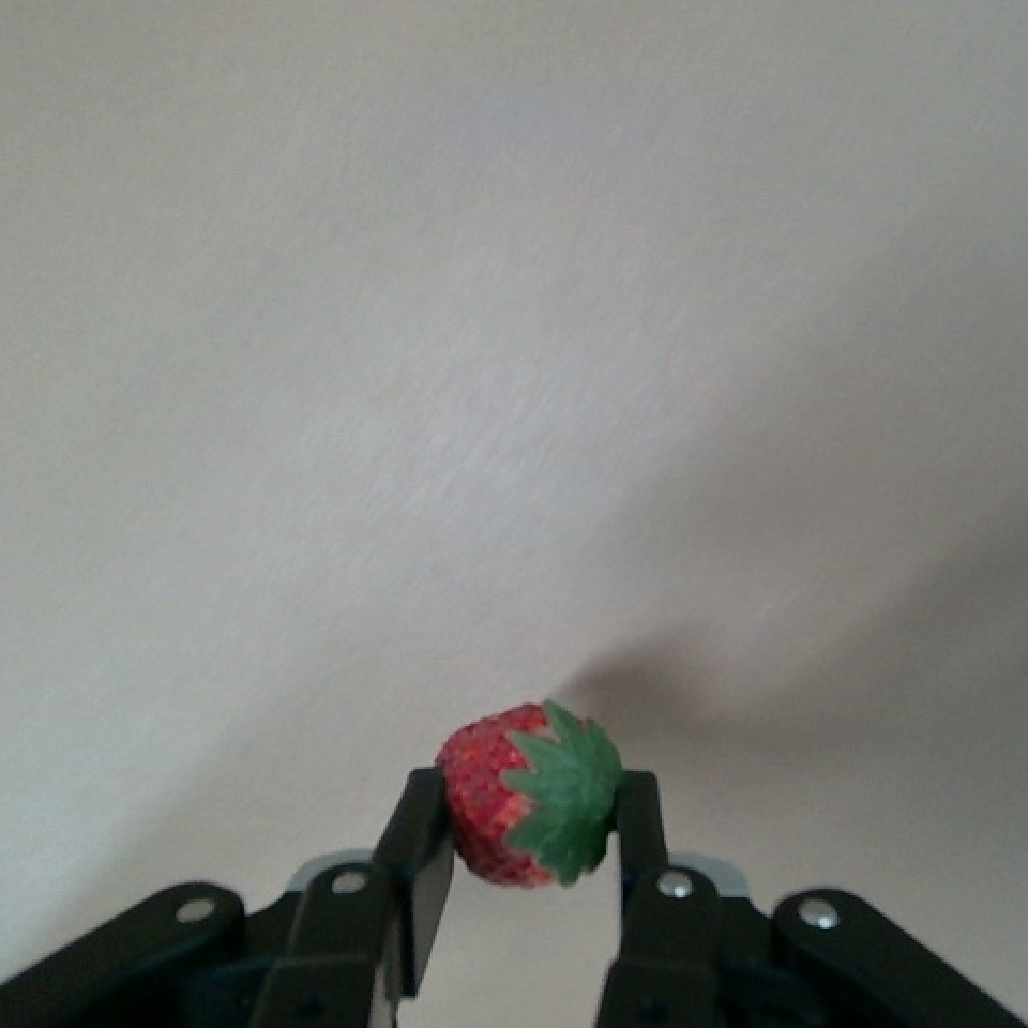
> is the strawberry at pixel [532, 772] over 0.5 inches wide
yes
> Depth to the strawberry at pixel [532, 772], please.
roughly 5.7 inches
